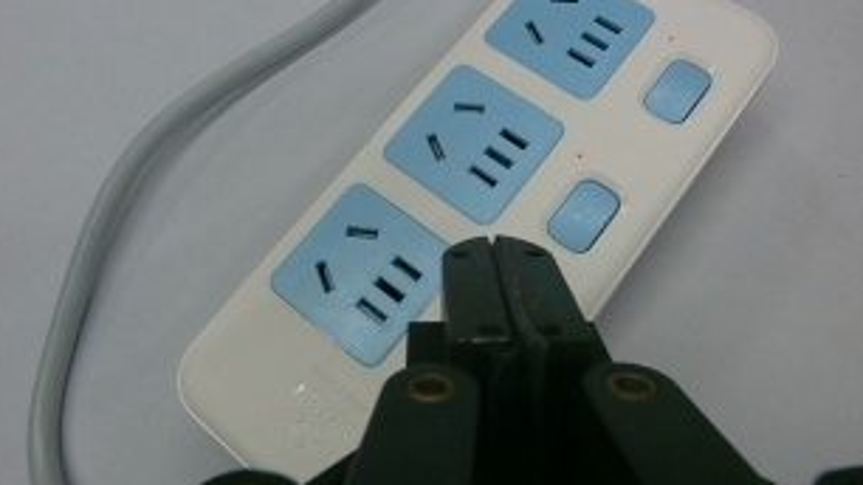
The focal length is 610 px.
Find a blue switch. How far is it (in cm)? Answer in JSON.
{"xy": [582, 215], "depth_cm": 14.5}
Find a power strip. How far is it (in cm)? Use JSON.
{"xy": [486, 173], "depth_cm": 15.0}
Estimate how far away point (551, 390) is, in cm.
7.9
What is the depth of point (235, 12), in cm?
21.0
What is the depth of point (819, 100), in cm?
18.2
